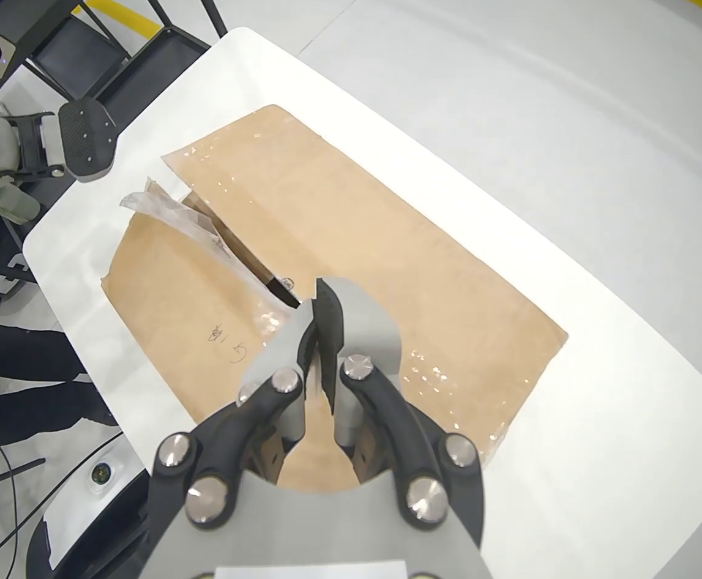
- the surface at [201, 363] or the surface at [395, 513] farther away: the surface at [201, 363]
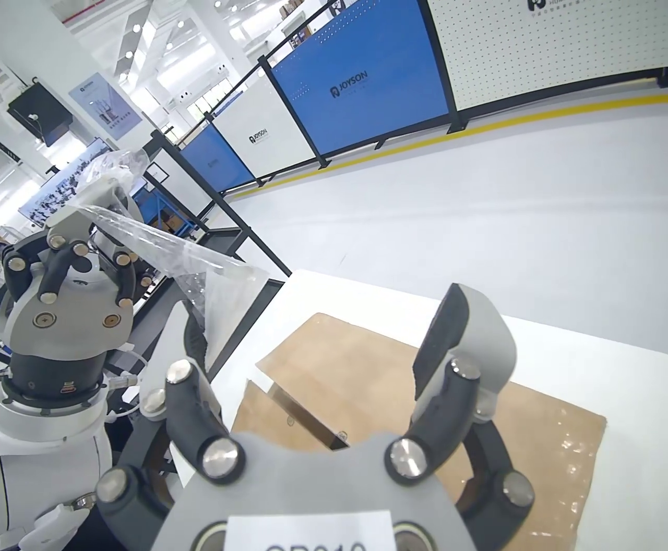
- the surface at [347, 147] or the surface at [436, 202] farther away: the surface at [347, 147]
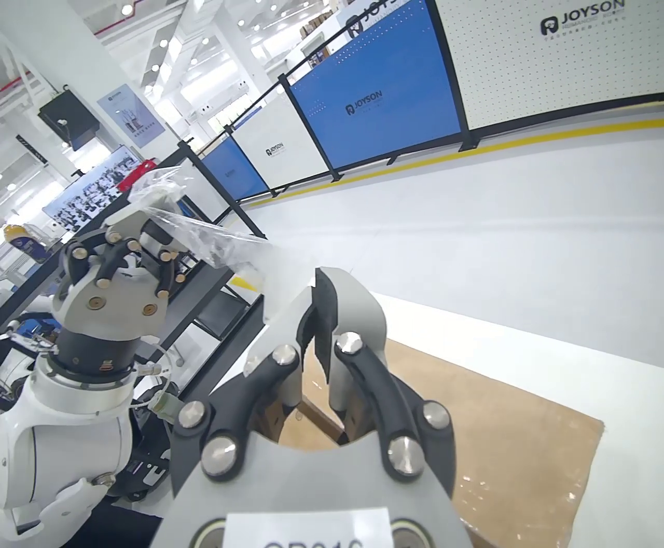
- the surface at [375, 255] or the surface at [480, 306] farther away: the surface at [375, 255]
